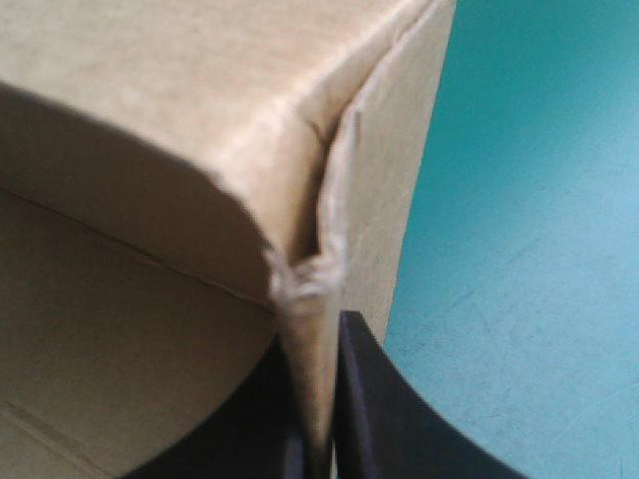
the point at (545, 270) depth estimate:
28 centimeters
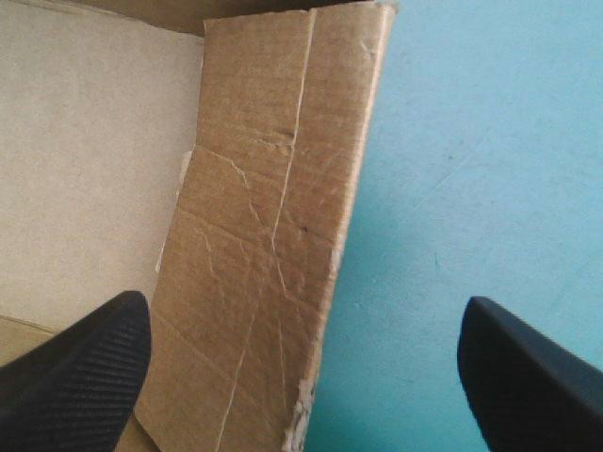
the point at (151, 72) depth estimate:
24 centimeters
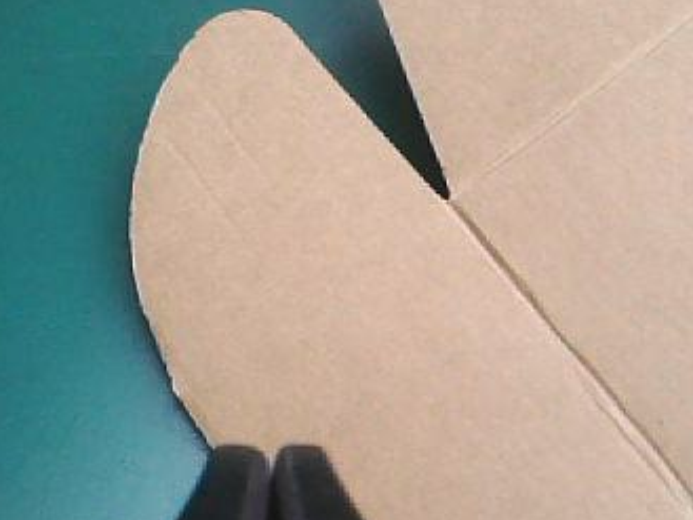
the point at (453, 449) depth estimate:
27 centimeters
